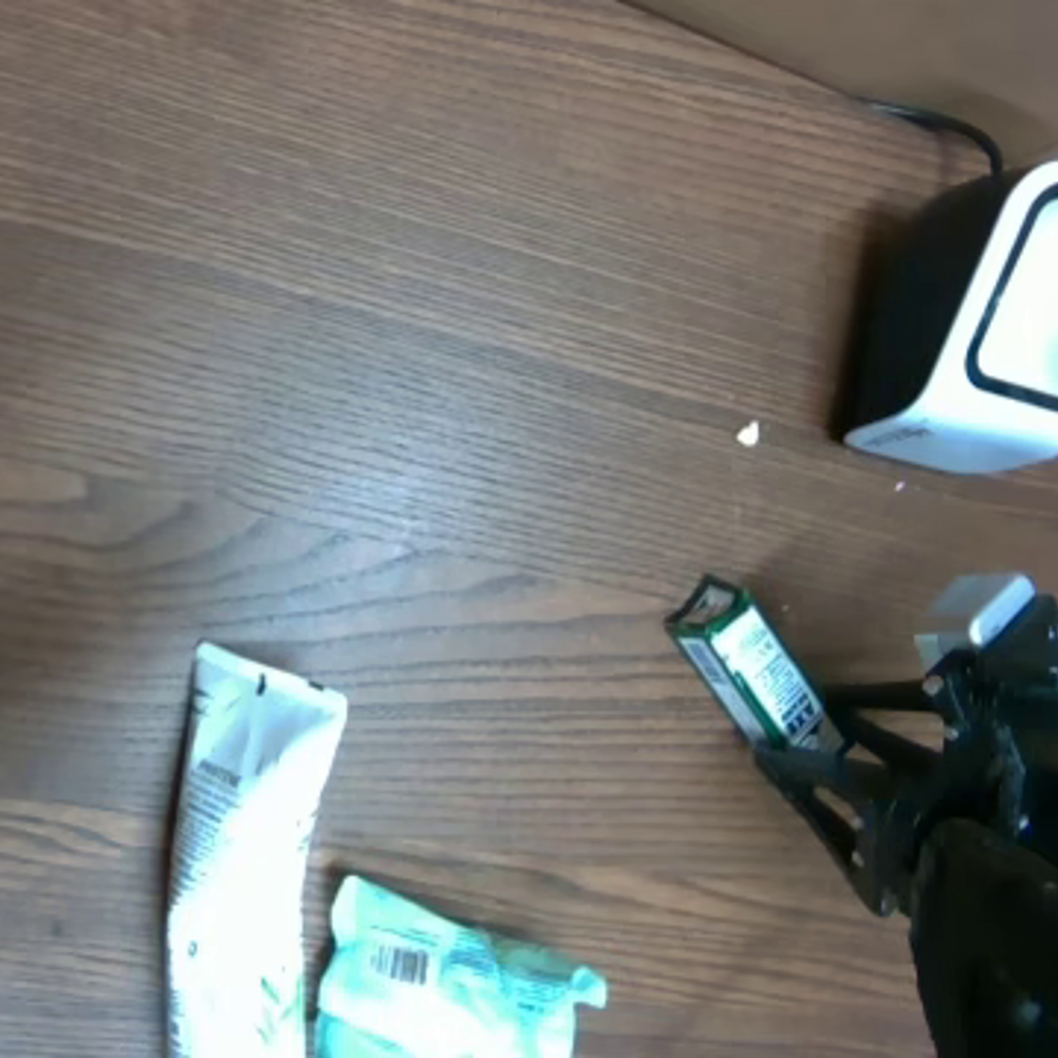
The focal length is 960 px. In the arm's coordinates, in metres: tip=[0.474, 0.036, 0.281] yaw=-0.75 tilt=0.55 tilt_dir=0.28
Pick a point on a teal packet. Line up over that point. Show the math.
Teal packet: at (439, 988)
Where the gripper would land: (180, 622)
Error right in the picture ≈ 0.093 m
Error up in the picture ≈ -0.136 m
Picture right, in the arm's axes = (cos(yaw), sin(yaw)) = (cos(-0.75), sin(-0.75)) = (0.732, -0.682)
Picture up, in the arm's axes = (-sin(yaw), cos(yaw)) = (0.682, 0.732)
Move = error right × picture right + error up × picture up = 0.093 × (0.732, -0.682) + (-0.136) × (0.682, 0.732) = (-0.025, -0.163) m
Target = tip + move = (0.474, 0.036) + (-0.025, -0.163) = (0.449, -0.127) m
Length of the move = √((-0.025)² + (-0.163)²) = 0.165 m
Lined up before the move (within 0.02 m)? 0.165 ≥ 0.02, so no
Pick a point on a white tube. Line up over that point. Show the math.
White tube: at (268, 718)
Where the gripper would land: (180, 622)
Error right in the picture ≈ 0.027 m
Error up in the picture ≈ -0.031 m
Picture right, in the arm's axes = (cos(yaw), sin(yaw)) = (cos(-0.75), sin(-0.75)) = (0.732, -0.682)
Picture up, in the arm's axes = (-sin(yaw), cos(yaw)) = (0.682, 0.732)
Move = error right × picture right + error up × picture up = 0.027 × (0.732, -0.682) + (-0.031) × (0.682, 0.732) = (-0.001, -0.041) m
Target = tip + move = (0.474, 0.036) + (-0.001, -0.041) = (0.473, -0.005) m
Length of the move = √((-0.001)² + (-0.041)²) = 0.041 m
Lined up before the move (within 0.02 m)? 0.041 ≥ 0.02, so no
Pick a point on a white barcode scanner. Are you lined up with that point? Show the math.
White barcode scanner: at (1033, 251)
Where the gripper would land: (180, 622)
Error right in the picture ≈ 0.325 m
Error up in the picture ≈ 0.151 m
Picture right, in the arm's axes = (cos(yaw), sin(yaw)) = (cos(-0.75), sin(-0.75)) = (0.732, -0.682)
Picture up, in the arm's axes = (-sin(yaw), cos(yaw)) = (0.682, 0.732)
Move = error right × picture right + error up × picture up = 0.325 × (0.732, -0.682) + 0.151 × (0.682, 0.732) = (0.341, -0.111) m
Target = tip + move = (0.474, 0.036) + (0.341, -0.111) = (0.815, -0.075) m
Length of the move = √(0.341² + (-0.111)²) = 0.359 m
Lined up (within 0.02 m)? 0.359 ≥ 0.02, so no
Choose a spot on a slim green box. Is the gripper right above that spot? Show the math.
Slim green box: at (727, 636)
Where the gripper would land: (180, 622)
Error right in the picture ≈ 0.225 m
Error up in the picture ≈ -0.007 m
Picture right, in the arm's axes = (cos(yaw), sin(yaw)) = (cos(-0.75), sin(-0.75)) = (0.732, -0.682)
Picture up, in the arm's axes = (-sin(yaw), cos(yaw)) = (0.682, 0.732)
Move = error right × picture right + error up × picture up = 0.225 × (0.732, -0.682) + (-0.007) × (0.682, 0.732) = (0.160, -0.159) m
Target = tip + move = (0.474, 0.036) + (0.160, -0.159) = (0.634, -0.123) m
Length of the move = √(0.160² + (-0.159)²) = 0.226 m
Lined up (within 0.02 m)? 0.226 ≥ 0.02, so no
